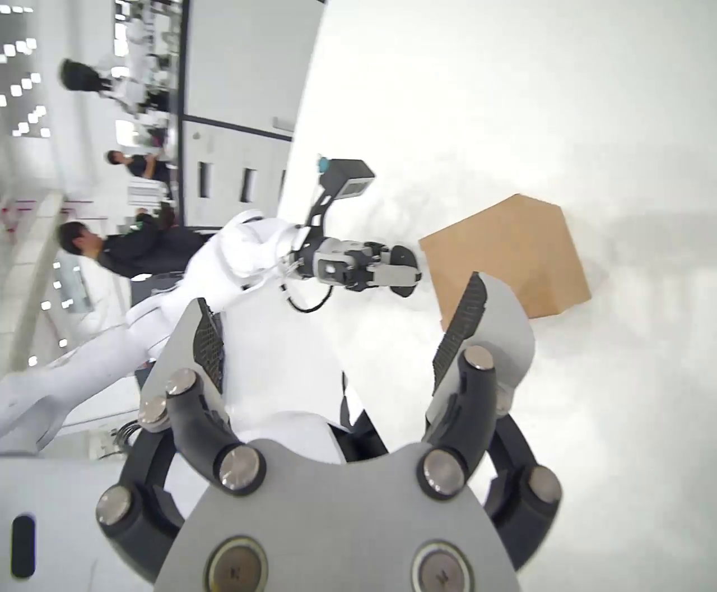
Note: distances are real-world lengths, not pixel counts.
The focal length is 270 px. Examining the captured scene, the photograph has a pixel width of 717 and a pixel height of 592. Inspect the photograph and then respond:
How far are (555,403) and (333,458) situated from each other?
404mm

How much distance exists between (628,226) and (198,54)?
0.89 metres

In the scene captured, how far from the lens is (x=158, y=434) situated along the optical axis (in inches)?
3.14

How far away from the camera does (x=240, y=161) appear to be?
88.7 centimetres

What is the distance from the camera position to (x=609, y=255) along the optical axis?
0.19m

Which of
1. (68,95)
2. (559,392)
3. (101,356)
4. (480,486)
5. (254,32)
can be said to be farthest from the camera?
(68,95)

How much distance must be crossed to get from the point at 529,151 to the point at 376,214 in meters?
0.22

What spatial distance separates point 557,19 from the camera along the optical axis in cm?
19.6

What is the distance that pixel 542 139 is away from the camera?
221 millimetres

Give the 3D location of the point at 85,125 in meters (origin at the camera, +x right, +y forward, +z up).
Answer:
(-3.625, 3.576, 2.283)

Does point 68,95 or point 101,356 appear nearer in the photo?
point 101,356

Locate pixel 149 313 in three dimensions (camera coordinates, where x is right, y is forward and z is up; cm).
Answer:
(-37.5, 51.9, -5.2)

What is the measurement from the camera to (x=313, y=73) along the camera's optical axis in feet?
1.71

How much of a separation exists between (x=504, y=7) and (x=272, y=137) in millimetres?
773

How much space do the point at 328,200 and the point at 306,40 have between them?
0.67 m

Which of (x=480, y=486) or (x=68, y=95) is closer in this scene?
(x=480, y=486)

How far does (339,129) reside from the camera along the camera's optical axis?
47.2 centimetres

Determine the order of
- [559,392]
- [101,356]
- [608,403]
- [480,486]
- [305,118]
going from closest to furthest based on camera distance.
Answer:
[608,403], [559,392], [480,486], [101,356], [305,118]

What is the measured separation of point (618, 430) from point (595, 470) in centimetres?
4.4

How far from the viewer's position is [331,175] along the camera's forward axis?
291 mm

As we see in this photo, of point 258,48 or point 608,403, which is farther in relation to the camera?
point 258,48

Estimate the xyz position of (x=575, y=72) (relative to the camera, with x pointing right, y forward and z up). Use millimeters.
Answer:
(189, 193, 173)

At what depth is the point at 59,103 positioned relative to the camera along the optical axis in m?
3.29
